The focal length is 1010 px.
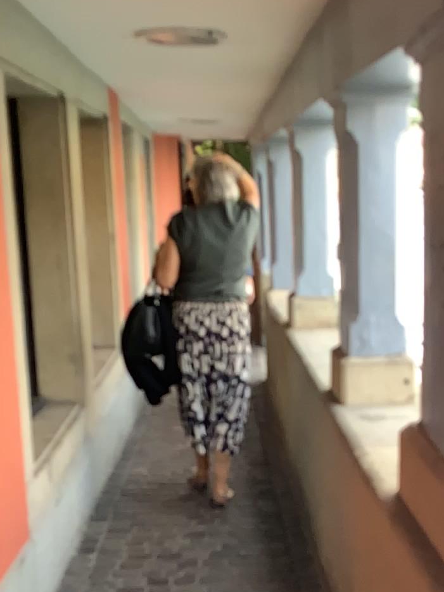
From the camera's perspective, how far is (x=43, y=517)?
11.8ft

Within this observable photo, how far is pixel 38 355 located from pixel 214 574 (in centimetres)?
132

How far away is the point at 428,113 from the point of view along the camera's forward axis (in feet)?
6.35

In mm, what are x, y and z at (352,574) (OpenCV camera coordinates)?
(389, 835, 2944)

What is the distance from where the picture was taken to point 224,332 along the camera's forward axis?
468 cm

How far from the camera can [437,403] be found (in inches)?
76.1

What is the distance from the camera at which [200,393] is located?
15.3 ft

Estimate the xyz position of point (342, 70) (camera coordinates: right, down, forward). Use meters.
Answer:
(0.41, -0.75, 3.44)

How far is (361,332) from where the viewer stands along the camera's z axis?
380 centimetres

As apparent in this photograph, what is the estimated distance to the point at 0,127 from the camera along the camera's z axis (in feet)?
11.0

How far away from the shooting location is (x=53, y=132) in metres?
4.70

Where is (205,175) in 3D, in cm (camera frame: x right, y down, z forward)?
(-7, -54, 462)

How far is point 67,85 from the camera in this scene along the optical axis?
4552 mm
